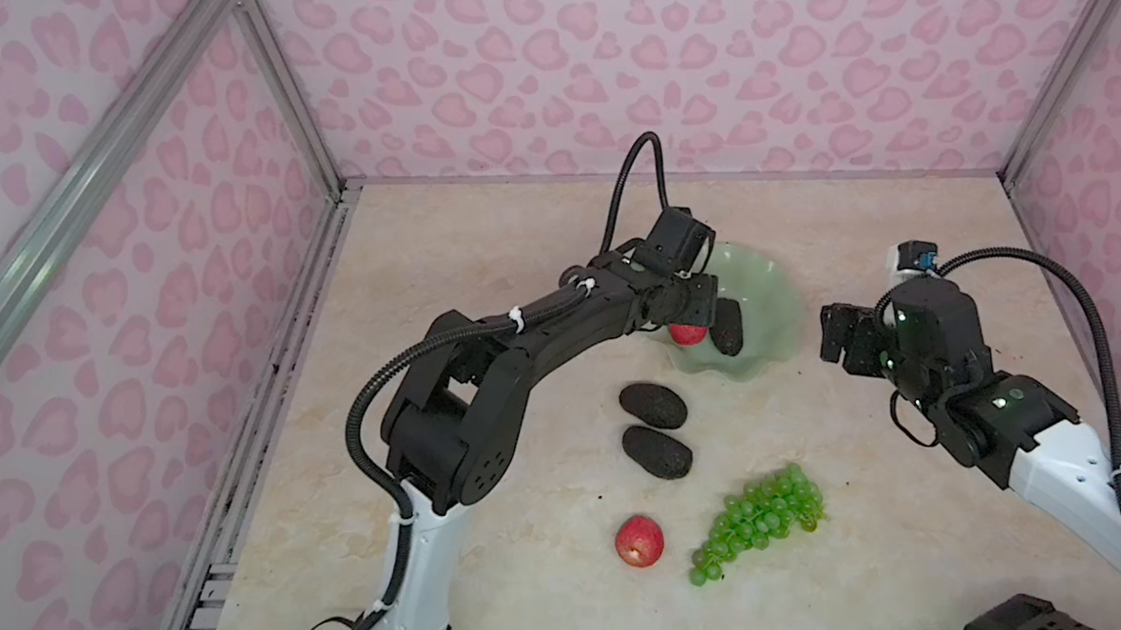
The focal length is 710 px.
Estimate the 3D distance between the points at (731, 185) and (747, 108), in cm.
13.5
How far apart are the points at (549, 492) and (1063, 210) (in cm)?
91.5
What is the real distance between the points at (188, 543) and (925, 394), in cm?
89.2
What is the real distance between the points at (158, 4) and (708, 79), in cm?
73.4
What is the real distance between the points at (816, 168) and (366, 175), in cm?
80.2
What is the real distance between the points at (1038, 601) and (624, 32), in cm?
85.2
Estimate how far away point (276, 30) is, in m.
1.039
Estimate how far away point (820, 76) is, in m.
1.117
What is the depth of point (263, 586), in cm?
82.3
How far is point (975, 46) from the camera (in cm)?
107.3
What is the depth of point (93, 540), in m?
0.742
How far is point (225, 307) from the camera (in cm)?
98.3
